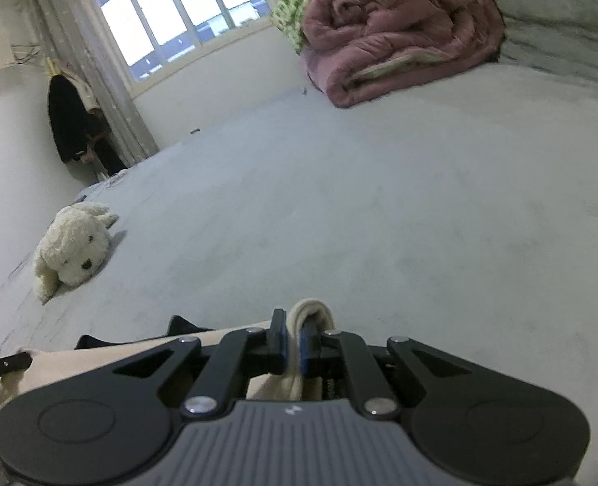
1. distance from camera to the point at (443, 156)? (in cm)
It's roughly 30.2 cm from the lens.
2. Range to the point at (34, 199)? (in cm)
Roughly 154.9 cm.
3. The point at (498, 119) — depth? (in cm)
Roughly 31.5 cm.
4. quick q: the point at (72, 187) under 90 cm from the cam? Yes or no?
no
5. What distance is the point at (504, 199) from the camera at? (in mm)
That's 214 mm.
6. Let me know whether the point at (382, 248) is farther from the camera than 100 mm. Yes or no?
yes
